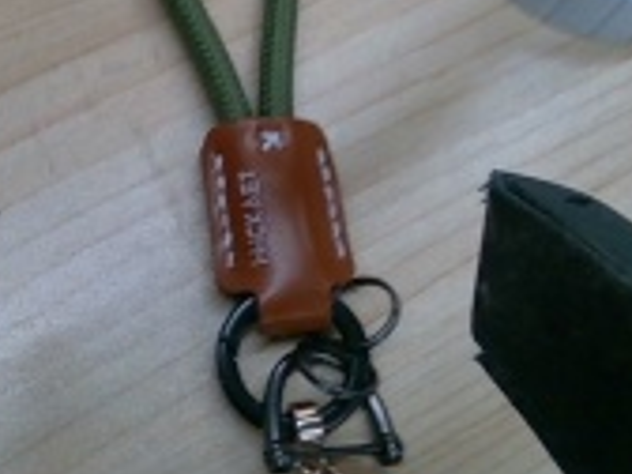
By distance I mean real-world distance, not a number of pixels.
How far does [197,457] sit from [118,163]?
0.06 m

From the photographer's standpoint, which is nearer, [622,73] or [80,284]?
[80,284]

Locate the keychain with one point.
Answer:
(272, 223)

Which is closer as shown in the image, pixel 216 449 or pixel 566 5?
pixel 216 449

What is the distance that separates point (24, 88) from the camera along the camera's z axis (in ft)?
0.52

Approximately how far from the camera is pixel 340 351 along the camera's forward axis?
155mm

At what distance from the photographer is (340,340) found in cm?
15.6

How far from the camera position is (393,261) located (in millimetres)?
166

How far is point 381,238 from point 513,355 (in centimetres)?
6.9

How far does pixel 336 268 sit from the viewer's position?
0.15m

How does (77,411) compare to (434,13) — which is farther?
(434,13)

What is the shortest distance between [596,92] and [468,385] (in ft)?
0.23

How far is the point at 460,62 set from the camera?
18.2 centimetres

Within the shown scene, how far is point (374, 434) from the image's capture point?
155 mm

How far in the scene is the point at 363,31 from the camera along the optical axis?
0.18 m

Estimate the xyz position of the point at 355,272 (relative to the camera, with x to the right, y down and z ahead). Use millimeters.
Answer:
(6, 6, 157)

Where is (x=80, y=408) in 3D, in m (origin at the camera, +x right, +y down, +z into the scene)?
(-0.042, 0.031, 0.144)

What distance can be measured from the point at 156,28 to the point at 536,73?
82 mm
